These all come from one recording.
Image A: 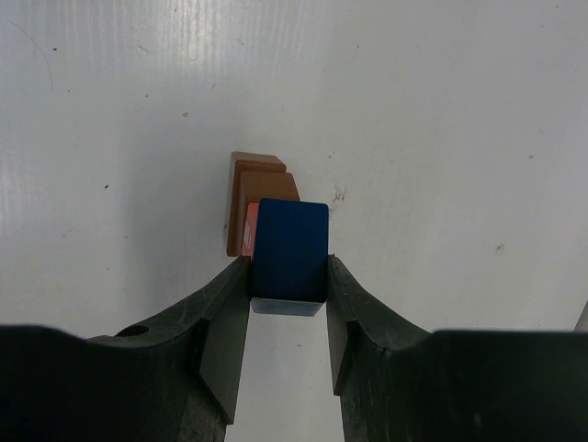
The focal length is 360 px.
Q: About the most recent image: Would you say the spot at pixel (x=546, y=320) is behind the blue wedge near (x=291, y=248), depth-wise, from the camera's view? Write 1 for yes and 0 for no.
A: 1
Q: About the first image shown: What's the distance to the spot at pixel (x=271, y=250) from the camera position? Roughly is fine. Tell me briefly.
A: The depth is 14 cm.
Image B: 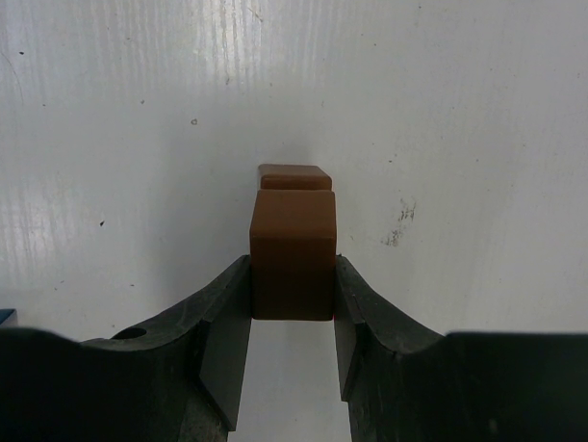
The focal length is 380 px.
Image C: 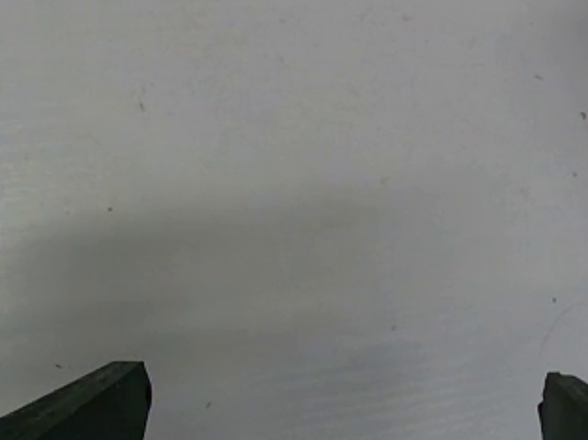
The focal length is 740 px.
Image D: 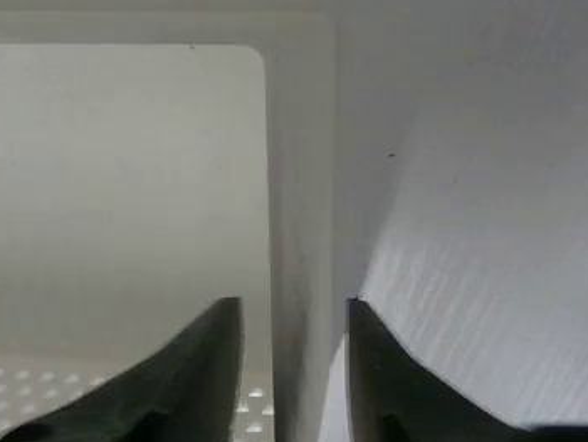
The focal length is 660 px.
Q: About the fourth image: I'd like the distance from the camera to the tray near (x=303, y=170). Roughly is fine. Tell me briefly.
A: Its depth is about 20 cm.
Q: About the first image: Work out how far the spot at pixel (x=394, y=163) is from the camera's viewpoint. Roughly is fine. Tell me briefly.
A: It's roughly 26 cm from the lens.
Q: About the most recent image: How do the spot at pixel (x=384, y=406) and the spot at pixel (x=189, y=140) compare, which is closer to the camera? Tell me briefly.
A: The spot at pixel (x=384, y=406) is in front.
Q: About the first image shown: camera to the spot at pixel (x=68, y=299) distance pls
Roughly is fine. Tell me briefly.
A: Somewhere near 23 cm.
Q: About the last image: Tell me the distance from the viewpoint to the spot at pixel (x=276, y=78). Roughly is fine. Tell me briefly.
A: It's roughly 19 cm from the lens.
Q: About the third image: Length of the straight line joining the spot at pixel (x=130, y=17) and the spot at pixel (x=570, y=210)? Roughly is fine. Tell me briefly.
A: approx 16 cm
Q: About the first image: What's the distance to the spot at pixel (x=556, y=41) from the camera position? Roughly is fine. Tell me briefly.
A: Around 26 cm.
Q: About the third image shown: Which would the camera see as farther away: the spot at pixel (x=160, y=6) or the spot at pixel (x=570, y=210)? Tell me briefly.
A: That would be the spot at pixel (x=570, y=210).
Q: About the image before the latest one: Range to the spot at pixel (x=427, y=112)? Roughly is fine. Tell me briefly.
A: Roughly 25 cm from the viewpoint.
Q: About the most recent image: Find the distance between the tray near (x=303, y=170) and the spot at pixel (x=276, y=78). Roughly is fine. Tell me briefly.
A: Straight line: 3 cm.
